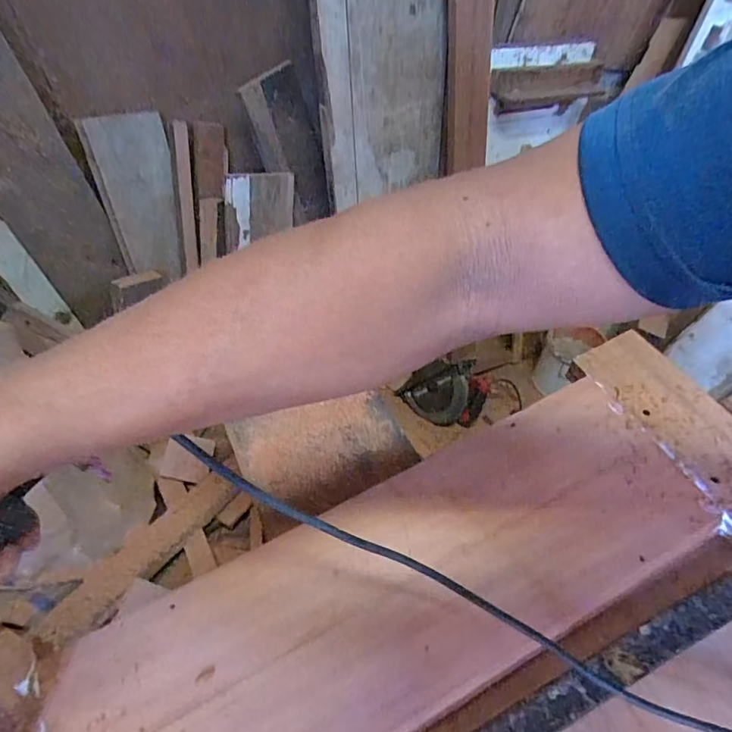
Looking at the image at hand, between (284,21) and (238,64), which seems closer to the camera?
(284,21)

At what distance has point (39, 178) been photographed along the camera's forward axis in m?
1.052

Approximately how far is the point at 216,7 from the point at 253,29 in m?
0.078

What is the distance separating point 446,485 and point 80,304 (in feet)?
3.719

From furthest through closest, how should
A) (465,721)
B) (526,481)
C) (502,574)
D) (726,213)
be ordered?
(526,481) → (502,574) → (465,721) → (726,213)

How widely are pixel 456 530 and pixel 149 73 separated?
1144 mm

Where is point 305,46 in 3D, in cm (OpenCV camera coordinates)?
(-12.8, -67.9, 105.6)

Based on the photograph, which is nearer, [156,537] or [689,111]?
[689,111]

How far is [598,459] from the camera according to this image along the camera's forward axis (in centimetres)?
52.2

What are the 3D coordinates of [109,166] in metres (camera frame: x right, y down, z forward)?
(-0.579, -0.451, 1.122)

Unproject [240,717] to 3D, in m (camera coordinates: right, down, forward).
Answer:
(-0.102, 0.285, 0.403)

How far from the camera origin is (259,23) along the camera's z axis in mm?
1002

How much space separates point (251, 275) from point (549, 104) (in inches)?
59.25

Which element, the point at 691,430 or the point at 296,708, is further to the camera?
the point at 691,430

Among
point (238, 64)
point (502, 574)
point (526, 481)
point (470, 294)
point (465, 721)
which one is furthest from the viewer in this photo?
point (238, 64)

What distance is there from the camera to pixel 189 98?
3.724ft

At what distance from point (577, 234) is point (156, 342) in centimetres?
17.8

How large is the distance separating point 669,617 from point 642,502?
0.107 m

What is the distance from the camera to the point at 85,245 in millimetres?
1191

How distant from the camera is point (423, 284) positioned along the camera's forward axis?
0.221 metres

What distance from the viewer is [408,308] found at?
225 mm

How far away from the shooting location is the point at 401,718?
394mm

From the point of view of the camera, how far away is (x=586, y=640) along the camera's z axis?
419mm
